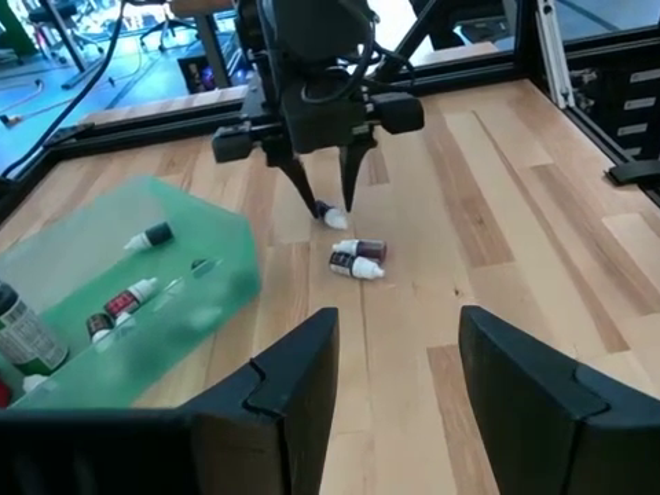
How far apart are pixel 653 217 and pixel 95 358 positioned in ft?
1.490

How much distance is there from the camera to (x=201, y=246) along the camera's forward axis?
45.8 centimetres

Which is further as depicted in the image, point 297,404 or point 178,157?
point 178,157

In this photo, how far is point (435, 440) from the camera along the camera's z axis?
0.874ft

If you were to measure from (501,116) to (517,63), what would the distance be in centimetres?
12.6

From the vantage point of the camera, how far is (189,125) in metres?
0.683

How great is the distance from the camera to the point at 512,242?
38.3cm

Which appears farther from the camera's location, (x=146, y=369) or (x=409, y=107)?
(x=409, y=107)

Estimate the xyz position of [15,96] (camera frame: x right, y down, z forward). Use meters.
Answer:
(-2.556, -1.229, 3.806)

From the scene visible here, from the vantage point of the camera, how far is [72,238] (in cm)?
43.8

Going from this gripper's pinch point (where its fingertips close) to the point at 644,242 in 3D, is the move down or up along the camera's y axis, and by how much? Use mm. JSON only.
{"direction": "up", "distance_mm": 24}

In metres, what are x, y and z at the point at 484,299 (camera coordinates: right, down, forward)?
(0.122, 0.041, 0.342)

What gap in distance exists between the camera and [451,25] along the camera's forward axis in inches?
88.76

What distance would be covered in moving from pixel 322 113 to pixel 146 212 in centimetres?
24.5

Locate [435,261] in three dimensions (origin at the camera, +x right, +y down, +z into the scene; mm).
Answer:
(92, 13, 384)

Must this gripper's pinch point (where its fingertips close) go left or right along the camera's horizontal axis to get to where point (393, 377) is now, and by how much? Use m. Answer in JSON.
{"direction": "right", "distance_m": 0.027}

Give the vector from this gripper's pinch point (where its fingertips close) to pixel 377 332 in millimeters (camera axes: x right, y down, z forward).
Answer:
(19, 45, 231)

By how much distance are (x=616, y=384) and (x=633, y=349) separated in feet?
0.906

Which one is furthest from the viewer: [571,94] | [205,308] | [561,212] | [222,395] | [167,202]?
[571,94]

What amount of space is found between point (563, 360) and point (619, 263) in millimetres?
330

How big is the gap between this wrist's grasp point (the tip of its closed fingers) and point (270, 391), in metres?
0.050

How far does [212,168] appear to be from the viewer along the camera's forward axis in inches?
23.63

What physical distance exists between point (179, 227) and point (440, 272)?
271 millimetres

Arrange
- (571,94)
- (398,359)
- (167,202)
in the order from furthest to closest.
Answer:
(571,94) > (167,202) > (398,359)

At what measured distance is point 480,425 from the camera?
3.54 inches

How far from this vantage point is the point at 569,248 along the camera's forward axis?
0.365m

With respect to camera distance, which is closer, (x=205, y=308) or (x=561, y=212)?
(x=205, y=308)
